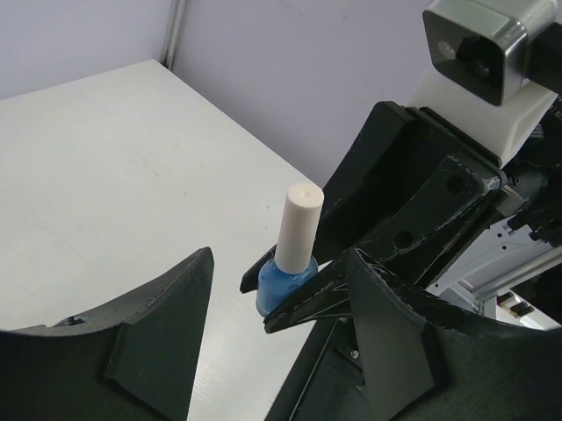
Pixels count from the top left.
Can you tell how far the bottle @ <293, 265> is from the camera? Round it.
Answer: 6 inches
